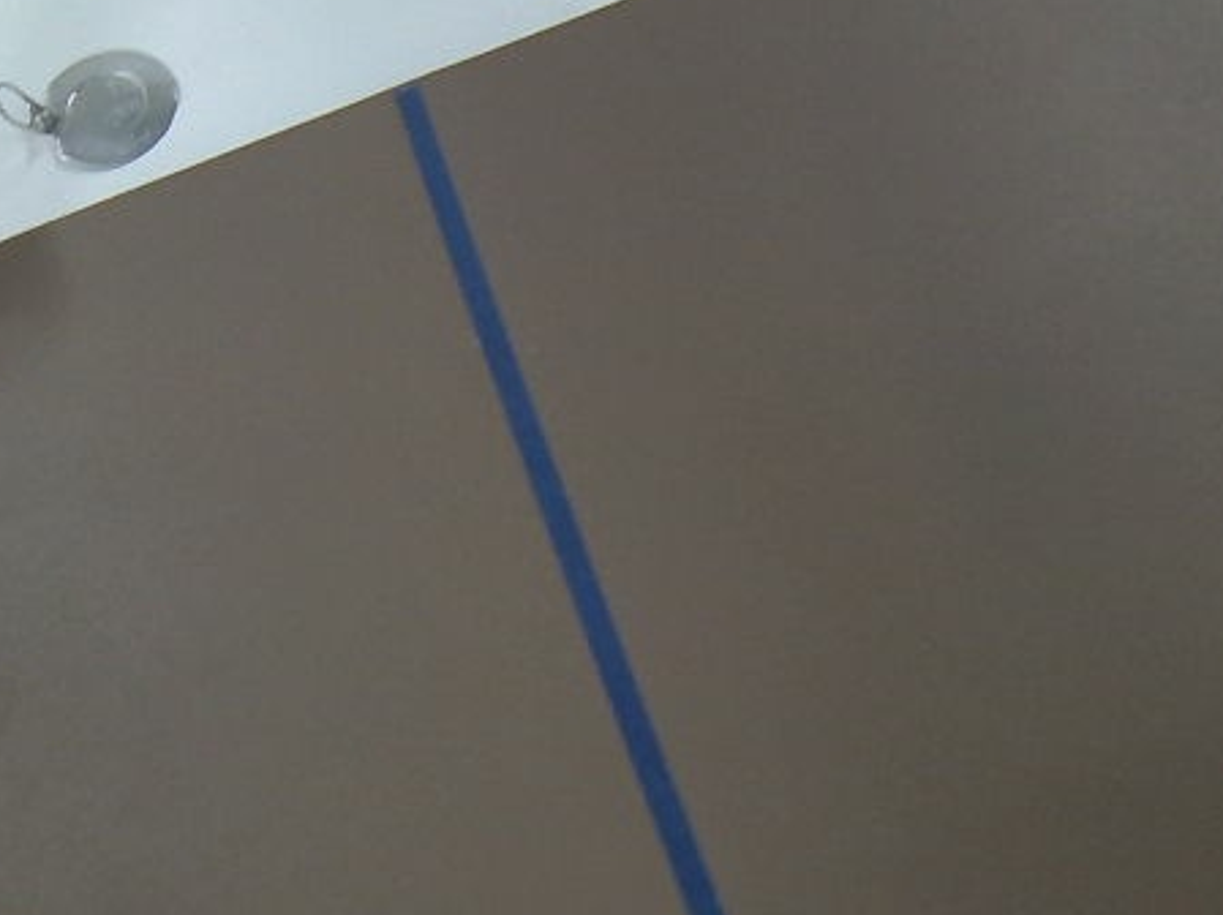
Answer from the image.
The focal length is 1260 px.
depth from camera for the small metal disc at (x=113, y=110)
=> The small metal disc at (x=113, y=110) sits about 0.583 meters away.
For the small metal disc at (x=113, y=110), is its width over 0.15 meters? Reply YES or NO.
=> NO.
